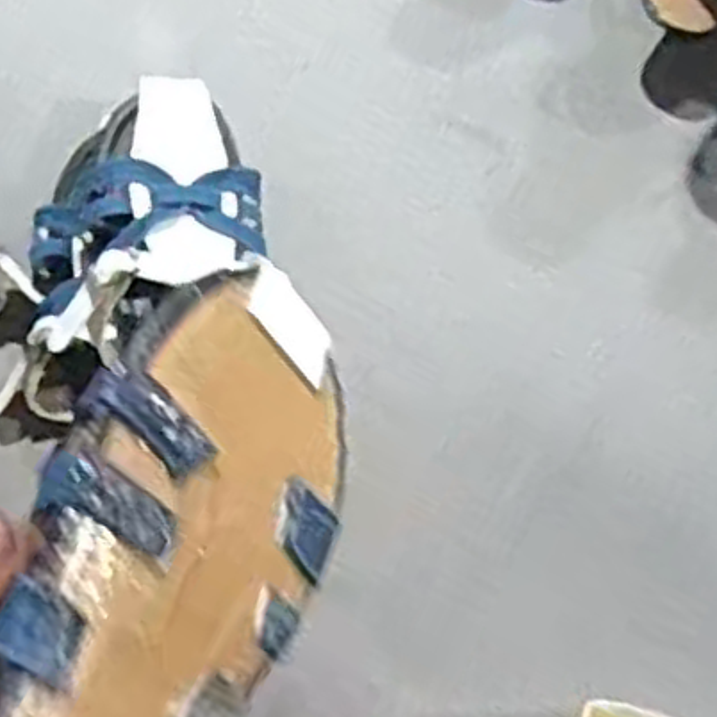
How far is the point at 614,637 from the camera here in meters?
0.65

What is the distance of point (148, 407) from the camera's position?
0.30 m

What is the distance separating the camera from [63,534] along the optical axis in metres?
0.27

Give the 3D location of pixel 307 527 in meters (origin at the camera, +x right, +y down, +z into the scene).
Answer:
(-0.015, 0.050, 0.338)

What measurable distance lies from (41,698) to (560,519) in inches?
17.43

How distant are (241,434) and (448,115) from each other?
48.0 cm

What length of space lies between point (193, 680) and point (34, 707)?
4.6cm

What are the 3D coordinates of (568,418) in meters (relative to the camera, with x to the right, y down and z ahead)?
(0.127, 0.036, 0.686)

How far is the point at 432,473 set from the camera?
26.27 inches

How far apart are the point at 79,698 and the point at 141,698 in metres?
0.02

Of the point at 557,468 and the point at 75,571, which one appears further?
the point at 557,468

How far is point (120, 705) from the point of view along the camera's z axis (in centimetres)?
27.7

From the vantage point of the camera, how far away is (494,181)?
0.74 metres

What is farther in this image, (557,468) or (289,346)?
(557,468)

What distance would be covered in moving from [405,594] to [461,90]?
34.4 centimetres

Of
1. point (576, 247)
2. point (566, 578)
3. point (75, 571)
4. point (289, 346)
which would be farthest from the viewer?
point (576, 247)

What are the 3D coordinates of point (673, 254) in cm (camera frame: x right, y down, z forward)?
(20.5, -6.8, 72.8)

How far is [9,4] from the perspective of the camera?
2.309 ft

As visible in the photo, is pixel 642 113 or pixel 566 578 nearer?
pixel 566 578

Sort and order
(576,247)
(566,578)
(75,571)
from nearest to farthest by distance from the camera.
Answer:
(75,571)
(566,578)
(576,247)

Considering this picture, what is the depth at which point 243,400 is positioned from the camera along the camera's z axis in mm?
328

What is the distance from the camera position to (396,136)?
74.3cm

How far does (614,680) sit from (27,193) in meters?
0.45
